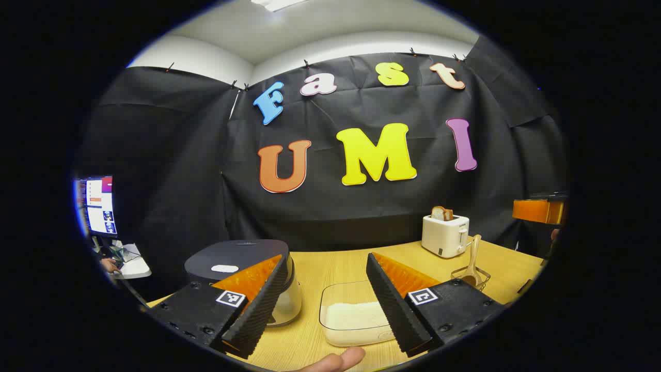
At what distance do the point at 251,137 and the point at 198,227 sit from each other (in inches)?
26.10

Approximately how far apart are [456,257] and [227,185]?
1.16 metres

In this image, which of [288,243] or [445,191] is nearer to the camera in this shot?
[445,191]

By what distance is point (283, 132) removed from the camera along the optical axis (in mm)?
813

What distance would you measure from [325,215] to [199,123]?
0.97m

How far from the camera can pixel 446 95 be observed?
0.57 m

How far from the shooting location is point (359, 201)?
27.27 inches

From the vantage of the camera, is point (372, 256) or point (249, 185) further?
point (249, 185)

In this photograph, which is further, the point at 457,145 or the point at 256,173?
the point at 256,173

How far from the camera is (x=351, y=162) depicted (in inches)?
27.89

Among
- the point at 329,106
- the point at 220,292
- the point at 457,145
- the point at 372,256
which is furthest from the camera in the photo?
the point at 329,106

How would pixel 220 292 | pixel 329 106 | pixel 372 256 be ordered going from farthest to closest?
pixel 329 106 → pixel 372 256 → pixel 220 292

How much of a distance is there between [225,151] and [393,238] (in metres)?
1.08

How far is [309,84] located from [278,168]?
0.60 m

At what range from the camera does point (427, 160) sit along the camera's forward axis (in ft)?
2.02

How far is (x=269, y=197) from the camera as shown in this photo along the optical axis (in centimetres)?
76.6

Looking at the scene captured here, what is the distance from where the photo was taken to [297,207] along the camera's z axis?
29.29 inches

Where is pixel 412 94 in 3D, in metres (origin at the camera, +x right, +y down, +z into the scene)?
(0.425, -0.540, 0.634)

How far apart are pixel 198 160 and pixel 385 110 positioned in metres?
1.04

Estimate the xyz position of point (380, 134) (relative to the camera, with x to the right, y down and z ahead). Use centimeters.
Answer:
(22.9, -26.8, 67.1)

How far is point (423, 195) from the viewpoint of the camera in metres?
0.62

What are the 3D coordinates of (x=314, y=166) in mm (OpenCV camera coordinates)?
(-72, -111, 759)

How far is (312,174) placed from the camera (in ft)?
2.48
